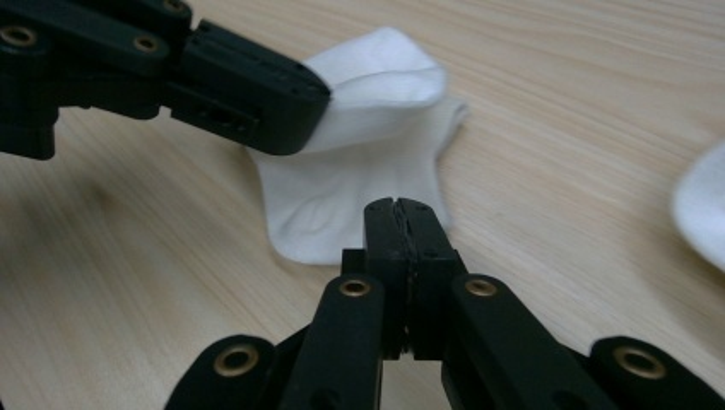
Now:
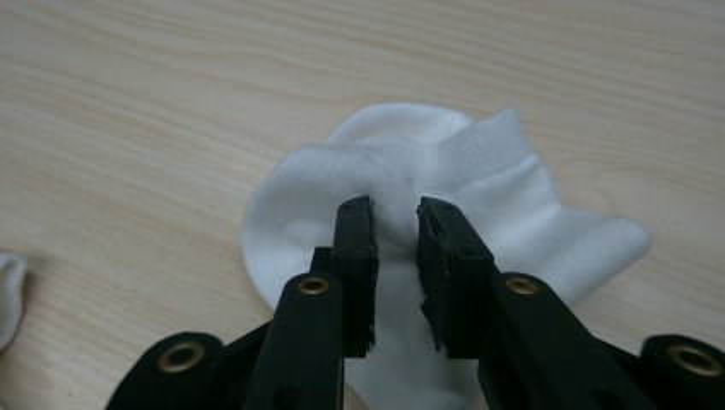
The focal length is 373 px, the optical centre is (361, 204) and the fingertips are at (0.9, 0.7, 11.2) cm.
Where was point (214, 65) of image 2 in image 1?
[546, 42]
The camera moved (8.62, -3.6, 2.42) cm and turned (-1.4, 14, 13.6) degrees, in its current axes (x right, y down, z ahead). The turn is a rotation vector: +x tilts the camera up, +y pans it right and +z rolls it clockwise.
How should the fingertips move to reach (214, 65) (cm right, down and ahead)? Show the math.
Same point in image 1: (546, 42)
Lens distortion: small
Without the rotation = (546, 42) rotated by (1.4, -14, -13.6) degrees = (405, 17)
Shift in x = 405 - 214 = 191 px
Pixels from centre = 405 - 361 = 44 px
Depth = (focal length × move right - pixels from centre × move ahead) / shift = (373 × 8.62 - 44 × 2.42) / 191 = (3215.26 - 106.48) / 191 = 3108.78 / 191 = 16.3 cm
Right of the camera = (x - centre x) × depth / focal length = (214 - 361) × 16.3 / 373 = -6.4 cm
Down from the camera = (y - centre y) × depth / focal length = (65 - 204) × 16.3 / 373 = -6.1 cm
From the fingertips = (right, down, depth) - fingertips = (-6.4, -6.1, 16.3) - (0.9, 0.7, 11.2) = (-7.3, -6.8, 5.1) cm
Between the fingers? no
